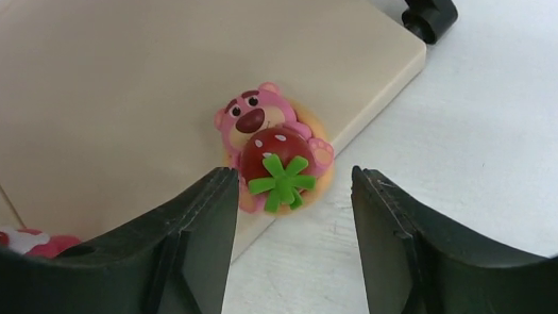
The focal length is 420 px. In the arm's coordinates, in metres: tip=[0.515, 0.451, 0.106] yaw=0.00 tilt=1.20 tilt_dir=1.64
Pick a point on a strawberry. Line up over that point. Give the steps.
Strawberry: at (272, 150)
Where the gripper would land: (294, 166)
Error right in the picture ≈ -0.009 m
Error up in the picture ≈ 0.007 m
Picture right, in the arm's axes = (cos(yaw), sin(yaw)) = (cos(0.00), sin(0.00)) = (1.000, 0.000)
Picture up, in the arm's axes = (-sin(yaw), cos(yaw)) = (0.000, 1.000)
Move = error right × picture right + error up × picture up = -0.009 × (1.000, 0.000) + 0.007 × (0.000, 1.000) = (-0.009, 0.007) m
Target = tip + move = (0.515, 0.451) + (-0.009, 0.007) = (0.506, 0.458) m
Length of the move = √((-0.009)² + 0.007²) = 0.011 m
Already lined up (within 0.02 m)? 0.011 < 0.02, so yes
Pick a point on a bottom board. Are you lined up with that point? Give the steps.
Bottom board: at (150, 44)
Where the gripper would land: (294, 166)
Error right in the picture ≈ -0.100 m
Error up in the picture ≈ 0.089 m
Picture right, in the arm's axes = (cos(yaw), sin(yaw)) = (cos(0.00), sin(0.00)) = (1.000, 0.000)
Picture up, in the arm's axes = (-sin(yaw), cos(yaw)) = (0.000, 1.000)
Move = error right × picture right + error up × picture up = -0.100 × (1.000, 0.000) + 0.089 × (0.000, 1.000) = (-0.100, 0.089) m
Target = tip + move = (0.515, 0.451) + (-0.100, 0.089) = (0.415, 0.540) m
Length of the move = √((-0.100)² + 0.089²) = 0.134 m
Lined up (within 0.02 m)? 0.134 ≥ 0.02, so no
